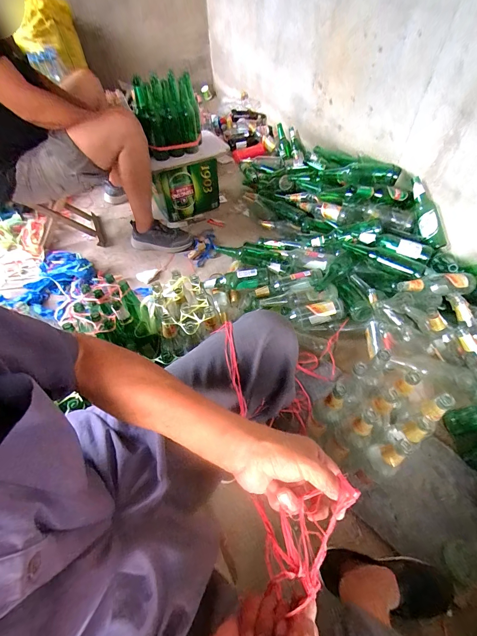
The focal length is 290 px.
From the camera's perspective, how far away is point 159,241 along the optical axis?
4.101ft

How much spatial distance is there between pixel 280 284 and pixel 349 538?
708 millimetres

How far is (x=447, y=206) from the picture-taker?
963 millimetres

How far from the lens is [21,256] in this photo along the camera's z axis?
1.262 meters

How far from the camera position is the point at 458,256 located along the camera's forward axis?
3.102 feet

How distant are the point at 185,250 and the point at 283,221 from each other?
462mm

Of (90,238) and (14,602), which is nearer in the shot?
(14,602)

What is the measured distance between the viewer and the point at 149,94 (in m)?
1.133

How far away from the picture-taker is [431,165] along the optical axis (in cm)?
96.9

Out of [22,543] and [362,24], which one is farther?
[362,24]

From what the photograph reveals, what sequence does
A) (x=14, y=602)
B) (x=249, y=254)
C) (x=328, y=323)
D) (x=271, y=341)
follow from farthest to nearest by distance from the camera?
(x=249, y=254) > (x=328, y=323) > (x=271, y=341) > (x=14, y=602)

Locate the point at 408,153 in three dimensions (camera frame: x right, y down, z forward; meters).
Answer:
(0.588, -0.570, 1.006)

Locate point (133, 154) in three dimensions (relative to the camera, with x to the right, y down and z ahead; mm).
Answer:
(-352, -550, 977)

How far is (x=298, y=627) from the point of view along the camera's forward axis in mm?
265

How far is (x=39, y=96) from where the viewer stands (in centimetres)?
82.4

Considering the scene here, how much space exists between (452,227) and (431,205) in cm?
10.1

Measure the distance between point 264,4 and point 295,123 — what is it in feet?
1.925

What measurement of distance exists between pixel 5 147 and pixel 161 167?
19.93 inches

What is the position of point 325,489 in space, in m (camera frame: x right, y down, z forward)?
(0.091, 0.178, 0.303)

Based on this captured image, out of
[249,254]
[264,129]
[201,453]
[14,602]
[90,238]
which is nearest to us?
[14,602]

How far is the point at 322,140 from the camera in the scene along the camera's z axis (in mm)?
1468

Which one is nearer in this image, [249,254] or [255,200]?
[249,254]

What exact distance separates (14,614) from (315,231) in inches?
49.12
